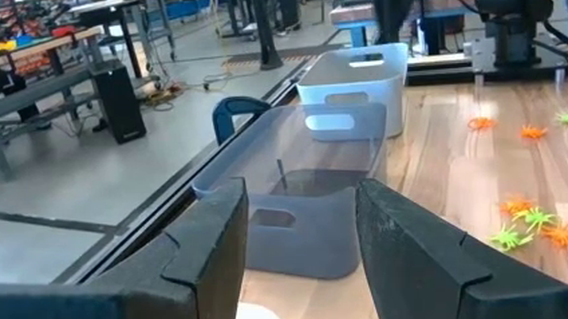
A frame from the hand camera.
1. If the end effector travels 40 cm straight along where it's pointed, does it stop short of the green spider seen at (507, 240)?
no
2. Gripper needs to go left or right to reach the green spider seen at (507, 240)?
right
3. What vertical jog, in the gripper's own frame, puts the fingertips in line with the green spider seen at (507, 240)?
14.9 cm down
